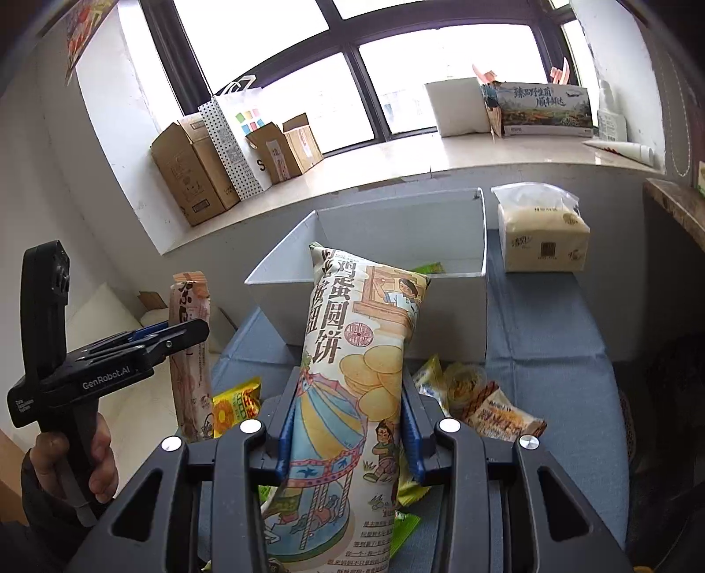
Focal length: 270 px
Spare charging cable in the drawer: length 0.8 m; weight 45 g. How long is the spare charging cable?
0.8 m
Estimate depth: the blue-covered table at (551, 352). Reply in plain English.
The blue-covered table at (551, 352) lies at roughly 236 mm from the camera.
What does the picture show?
A gripper holds a long illustrated snack bag over a blue-covered table with more snacks and an open box, while a hand holds another gripper at the left, near a window.
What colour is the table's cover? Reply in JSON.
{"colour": "blue"}
